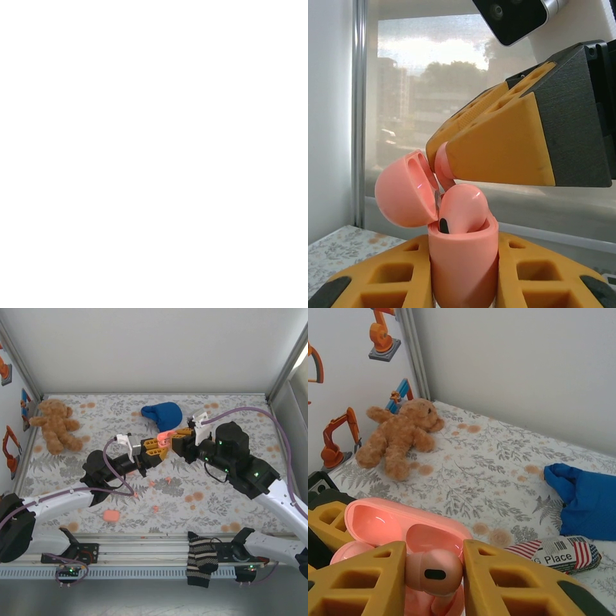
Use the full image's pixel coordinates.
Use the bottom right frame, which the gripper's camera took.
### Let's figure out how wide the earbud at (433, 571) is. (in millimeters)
Roughly 19 mm.

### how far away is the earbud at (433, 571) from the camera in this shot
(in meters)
0.084 m from the camera.

